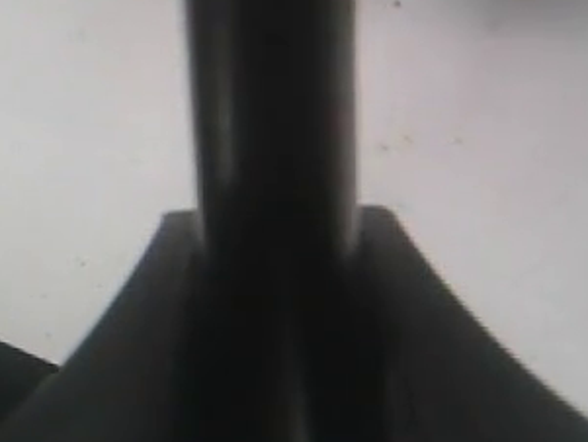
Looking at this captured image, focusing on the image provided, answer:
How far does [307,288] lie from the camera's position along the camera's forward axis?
0.328ft

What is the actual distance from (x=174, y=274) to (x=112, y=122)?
65 millimetres

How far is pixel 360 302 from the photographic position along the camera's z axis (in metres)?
0.101

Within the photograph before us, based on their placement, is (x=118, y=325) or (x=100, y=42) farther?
(x=100, y=42)

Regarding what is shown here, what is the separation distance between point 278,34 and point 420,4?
44mm

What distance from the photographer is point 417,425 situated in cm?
7.7

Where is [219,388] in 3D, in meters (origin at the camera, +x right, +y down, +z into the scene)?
(-0.008, 0.017, 0.104)

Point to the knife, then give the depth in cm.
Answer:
[256,6], 8.8 cm

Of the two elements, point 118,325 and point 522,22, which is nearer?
point 118,325

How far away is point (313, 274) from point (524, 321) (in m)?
0.077

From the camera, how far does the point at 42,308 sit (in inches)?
8.02

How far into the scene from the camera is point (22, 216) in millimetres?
183

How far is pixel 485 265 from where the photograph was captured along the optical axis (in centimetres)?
15.9

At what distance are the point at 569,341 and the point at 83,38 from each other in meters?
0.094

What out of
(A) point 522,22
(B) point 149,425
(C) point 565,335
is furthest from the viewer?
(C) point 565,335

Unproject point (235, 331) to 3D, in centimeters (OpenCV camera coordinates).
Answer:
(-0.6, 1.1, 10.1)

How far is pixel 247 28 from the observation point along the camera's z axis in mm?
89

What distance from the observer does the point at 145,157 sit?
0.534 feet
